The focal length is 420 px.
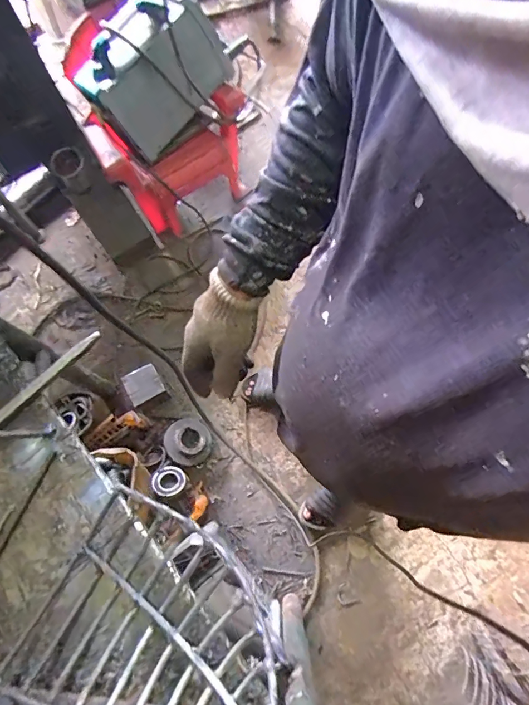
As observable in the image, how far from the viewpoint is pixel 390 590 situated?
1.15m

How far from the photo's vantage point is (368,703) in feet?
3.49

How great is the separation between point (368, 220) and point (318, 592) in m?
1.16

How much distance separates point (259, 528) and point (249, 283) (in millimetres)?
947

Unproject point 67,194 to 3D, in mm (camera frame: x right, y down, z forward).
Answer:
(-554, -445, 1166)

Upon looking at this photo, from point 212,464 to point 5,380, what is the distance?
88.0 cm

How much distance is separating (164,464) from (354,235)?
105.1cm

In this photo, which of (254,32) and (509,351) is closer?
(509,351)

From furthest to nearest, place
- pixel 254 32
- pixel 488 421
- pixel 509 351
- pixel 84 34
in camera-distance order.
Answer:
pixel 254 32 > pixel 84 34 > pixel 488 421 > pixel 509 351

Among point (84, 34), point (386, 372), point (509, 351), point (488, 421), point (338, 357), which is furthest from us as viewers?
point (84, 34)

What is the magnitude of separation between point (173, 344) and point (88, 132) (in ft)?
2.15

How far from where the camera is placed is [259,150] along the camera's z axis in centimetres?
166.3

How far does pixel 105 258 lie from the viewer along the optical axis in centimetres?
143.6

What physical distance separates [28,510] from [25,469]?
3.7cm

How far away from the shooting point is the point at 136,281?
1400mm

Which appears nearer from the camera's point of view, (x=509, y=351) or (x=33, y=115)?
(x=509, y=351)

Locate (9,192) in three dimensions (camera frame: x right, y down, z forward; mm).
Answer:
(-833, -522, 1354)

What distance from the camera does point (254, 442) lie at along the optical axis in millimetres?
1260

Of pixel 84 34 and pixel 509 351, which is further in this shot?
pixel 84 34

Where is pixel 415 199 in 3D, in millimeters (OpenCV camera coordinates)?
(74, -75, 203)

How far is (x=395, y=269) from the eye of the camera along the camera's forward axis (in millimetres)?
234

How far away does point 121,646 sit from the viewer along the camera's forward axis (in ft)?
1.12

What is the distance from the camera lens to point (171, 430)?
46.78 inches
